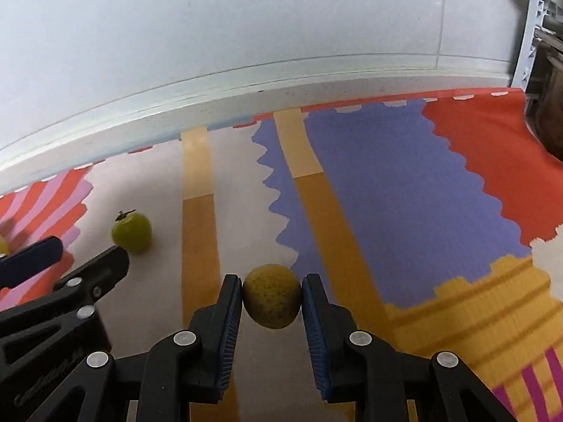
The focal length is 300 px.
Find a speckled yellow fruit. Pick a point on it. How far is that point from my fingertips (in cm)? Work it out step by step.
Where the fingertips would meet: pixel (274, 285), depth ≈ 12.9 cm
Speckled yellow fruit: pixel (271, 294), depth ≈ 11.1 cm
Forward = object depth - fingertip depth = 11.1 - 12.9 = -1.8 cm
Right of the fingertips ≈ -0.1 cm
Down from the fingertips ≈ -0.1 cm
Total distance = √(forward² + right² + down²) = √((-1.8)² + (-0.1)² + (-0.1)²) = 1.8 cm
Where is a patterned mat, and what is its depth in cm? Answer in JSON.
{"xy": [387, 204], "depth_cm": 20.0}
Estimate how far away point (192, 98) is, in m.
0.249
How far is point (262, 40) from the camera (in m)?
0.228
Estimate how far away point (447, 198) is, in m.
0.198
